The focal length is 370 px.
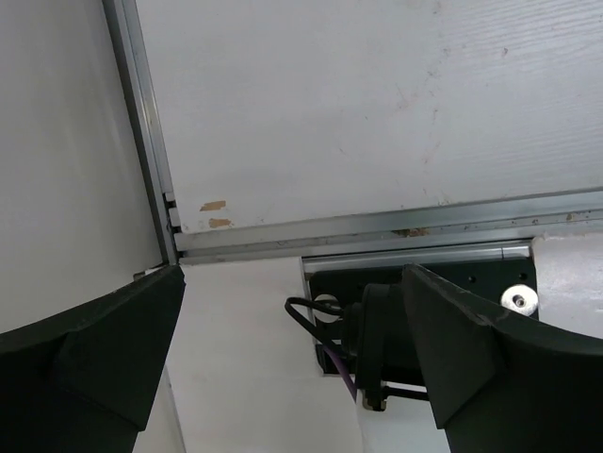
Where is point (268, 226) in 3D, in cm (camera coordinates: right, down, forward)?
(-3.7, -0.6, 37.9)

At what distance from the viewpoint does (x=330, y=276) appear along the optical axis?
363 millimetres

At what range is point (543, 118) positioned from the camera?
0.289 metres

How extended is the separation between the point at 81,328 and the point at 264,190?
0.295 m

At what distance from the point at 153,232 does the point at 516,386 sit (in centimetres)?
45.7

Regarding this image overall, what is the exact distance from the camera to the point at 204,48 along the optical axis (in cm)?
35.9

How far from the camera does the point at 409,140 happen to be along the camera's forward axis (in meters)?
0.322

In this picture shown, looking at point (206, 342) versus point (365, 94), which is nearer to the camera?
point (365, 94)

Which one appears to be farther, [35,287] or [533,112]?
[35,287]

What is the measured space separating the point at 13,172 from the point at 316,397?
0.363 meters

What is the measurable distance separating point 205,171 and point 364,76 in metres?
0.183

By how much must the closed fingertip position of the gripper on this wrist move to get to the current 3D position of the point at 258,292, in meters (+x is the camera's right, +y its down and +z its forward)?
(-0.043, 0.048, 0.243)

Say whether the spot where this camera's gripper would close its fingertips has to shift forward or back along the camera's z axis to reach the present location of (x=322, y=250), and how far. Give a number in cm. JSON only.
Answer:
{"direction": "forward", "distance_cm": 21.6}

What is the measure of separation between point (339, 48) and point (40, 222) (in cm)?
31.4

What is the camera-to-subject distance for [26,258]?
32.0cm

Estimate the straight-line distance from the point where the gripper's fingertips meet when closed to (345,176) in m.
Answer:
0.212

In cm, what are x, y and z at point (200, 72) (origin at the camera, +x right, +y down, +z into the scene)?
(-10.4, -15.9, 36.6)

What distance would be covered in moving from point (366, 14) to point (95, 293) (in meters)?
0.376

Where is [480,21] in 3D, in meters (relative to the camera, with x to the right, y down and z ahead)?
(0.139, -0.166, 0.288)

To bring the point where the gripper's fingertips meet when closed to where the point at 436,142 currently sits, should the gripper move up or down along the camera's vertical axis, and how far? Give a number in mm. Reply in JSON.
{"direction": "up", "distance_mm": 92}

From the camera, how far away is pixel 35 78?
348 mm

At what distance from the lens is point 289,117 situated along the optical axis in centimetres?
34.9

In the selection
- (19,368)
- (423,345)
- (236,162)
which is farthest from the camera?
(236,162)

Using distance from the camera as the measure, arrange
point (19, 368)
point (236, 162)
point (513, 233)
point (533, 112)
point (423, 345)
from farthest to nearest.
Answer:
point (236, 162), point (513, 233), point (533, 112), point (423, 345), point (19, 368)

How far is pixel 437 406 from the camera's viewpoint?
11.2 centimetres

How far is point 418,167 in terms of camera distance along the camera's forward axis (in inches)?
12.77

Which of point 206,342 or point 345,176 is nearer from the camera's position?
point 345,176
